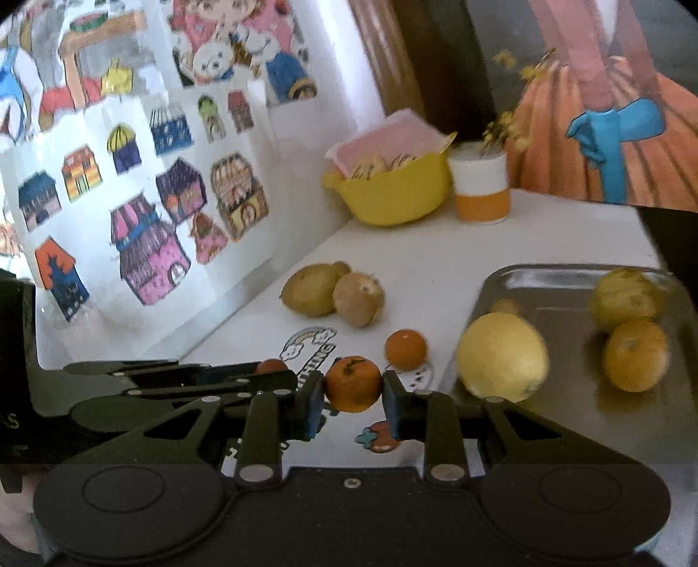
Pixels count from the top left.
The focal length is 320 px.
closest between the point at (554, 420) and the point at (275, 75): The point at (554, 420).
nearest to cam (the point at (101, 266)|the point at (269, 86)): The point at (101, 266).
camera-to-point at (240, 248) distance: 39 cm.
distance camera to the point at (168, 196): 30 cm.
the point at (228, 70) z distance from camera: 34 cm.
